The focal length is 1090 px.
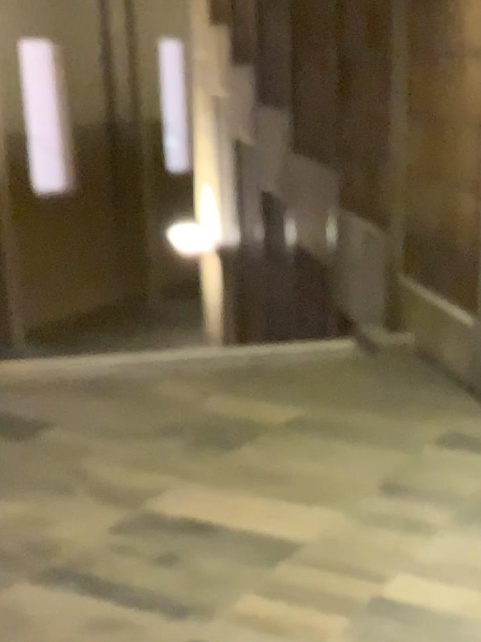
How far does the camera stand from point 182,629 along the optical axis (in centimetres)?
267

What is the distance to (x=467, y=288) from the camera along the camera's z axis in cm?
445

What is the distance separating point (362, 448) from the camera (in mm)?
3861

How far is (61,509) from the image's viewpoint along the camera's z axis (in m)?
3.44

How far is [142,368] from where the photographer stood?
196 inches

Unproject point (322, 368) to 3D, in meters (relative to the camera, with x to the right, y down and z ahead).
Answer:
(0.37, 0.21, 4.87)

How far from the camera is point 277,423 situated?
4.16 meters

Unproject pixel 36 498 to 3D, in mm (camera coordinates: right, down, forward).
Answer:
(-660, 574, 3525)

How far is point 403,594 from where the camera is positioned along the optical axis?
2806 mm

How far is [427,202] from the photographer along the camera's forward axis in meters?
4.71

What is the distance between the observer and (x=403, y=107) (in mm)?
4832
